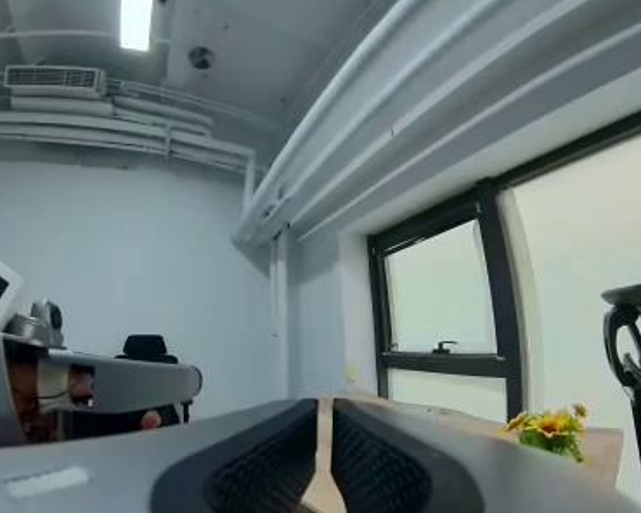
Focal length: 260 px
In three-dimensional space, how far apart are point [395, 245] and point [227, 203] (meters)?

1.729 m

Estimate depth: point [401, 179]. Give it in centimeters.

131.4 cm

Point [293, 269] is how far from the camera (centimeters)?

231.7 cm

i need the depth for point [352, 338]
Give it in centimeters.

162.8 cm

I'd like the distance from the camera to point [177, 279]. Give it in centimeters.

212.8 cm

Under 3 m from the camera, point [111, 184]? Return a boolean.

true

